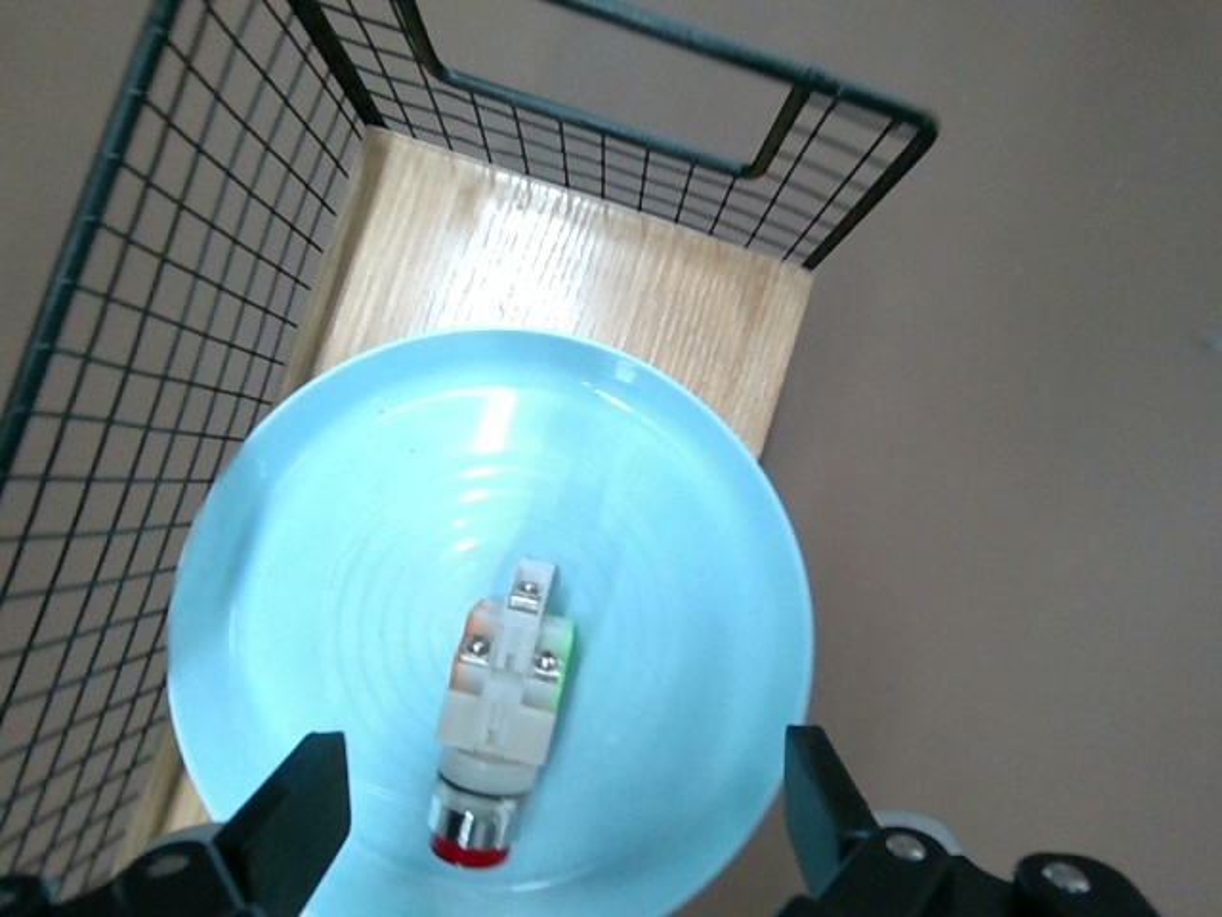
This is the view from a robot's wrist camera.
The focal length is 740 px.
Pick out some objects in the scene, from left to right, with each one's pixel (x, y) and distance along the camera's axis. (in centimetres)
- light blue plate: [327, 579]; 23.3 cm
- wooden board: [426, 237]; 24.0 cm

